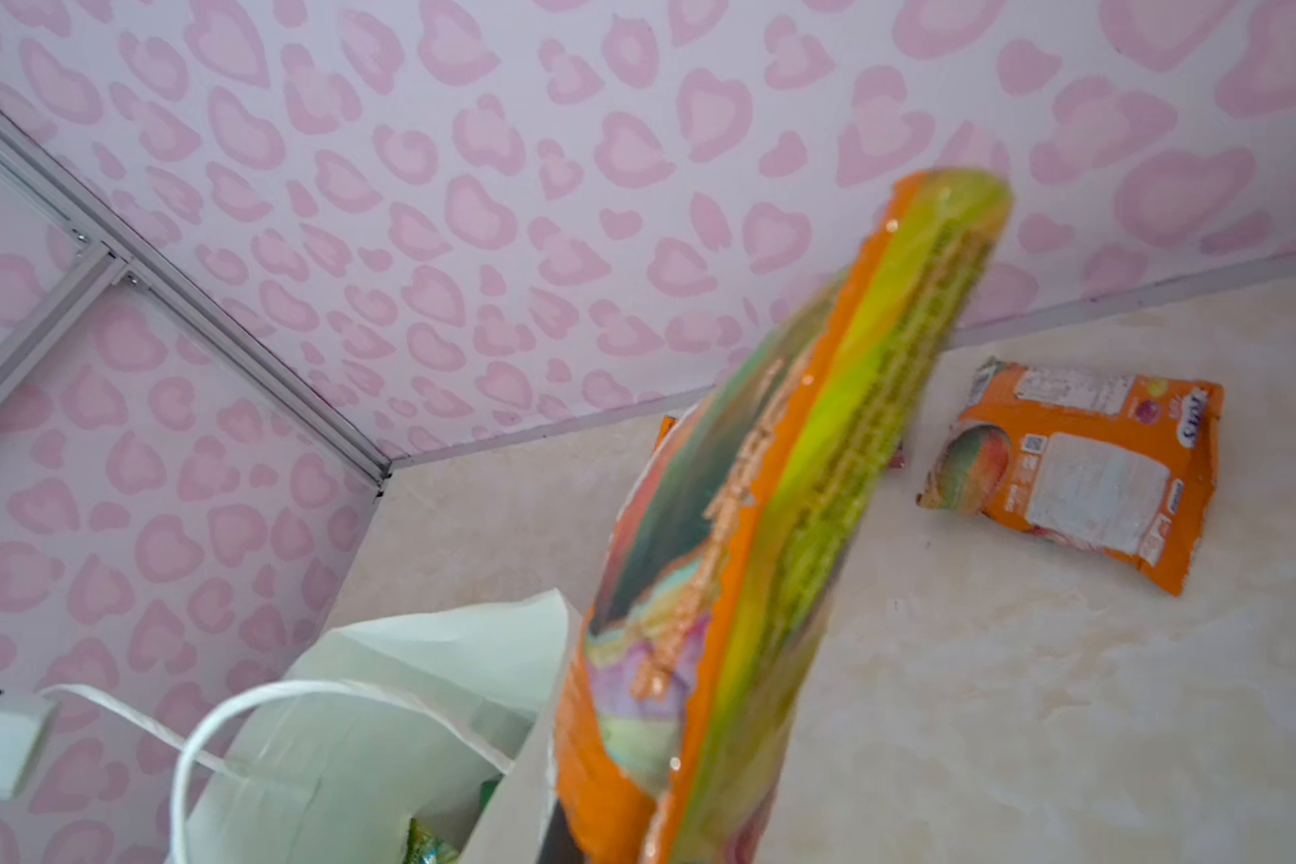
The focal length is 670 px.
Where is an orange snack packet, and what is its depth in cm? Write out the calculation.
Pixel: (1079, 453)
Endpoints: (1051, 540), (1110, 374)
Size in the image = √((1110 - 1051)² + (540 - 374)²) = 176 px
True size ≈ 11.1 cm
Distance = focal length × true size / size in the image = 670 × 11.1 / 176 = 42.3 cm
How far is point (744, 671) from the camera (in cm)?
6.7
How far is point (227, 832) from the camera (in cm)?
28.6
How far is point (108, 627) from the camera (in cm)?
69.8
